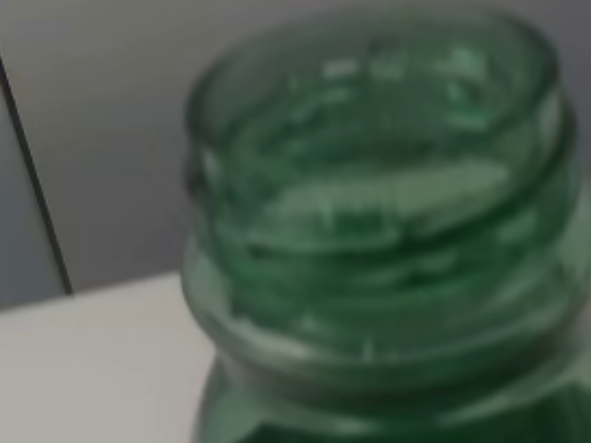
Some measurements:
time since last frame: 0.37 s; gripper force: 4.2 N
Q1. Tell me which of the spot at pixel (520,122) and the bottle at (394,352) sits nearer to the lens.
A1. The bottle at (394,352).

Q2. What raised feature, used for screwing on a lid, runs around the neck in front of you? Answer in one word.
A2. Threads

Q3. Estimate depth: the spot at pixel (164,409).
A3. Roughly 433 millimetres.

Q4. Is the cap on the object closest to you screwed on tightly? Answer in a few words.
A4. No, there is no cap.

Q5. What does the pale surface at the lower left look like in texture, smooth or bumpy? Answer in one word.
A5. Smooth

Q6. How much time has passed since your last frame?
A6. It has been 0.37 s since the last frame.

